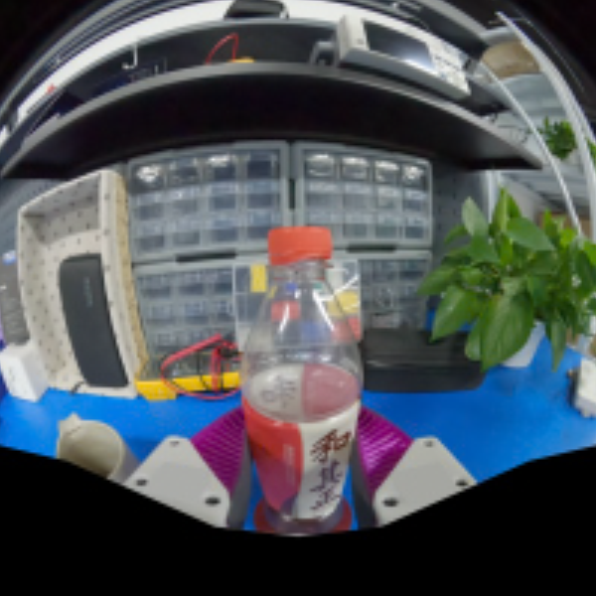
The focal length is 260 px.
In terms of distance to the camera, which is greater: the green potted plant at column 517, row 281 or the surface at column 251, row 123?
The surface at column 251, row 123, I'd say.
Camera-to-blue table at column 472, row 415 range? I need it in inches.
10.8 inches or so.
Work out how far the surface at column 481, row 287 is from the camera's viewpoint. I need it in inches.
About 12.1 inches.
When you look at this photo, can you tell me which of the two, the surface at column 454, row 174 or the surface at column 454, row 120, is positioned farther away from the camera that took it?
The surface at column 454, row 174 is farther.
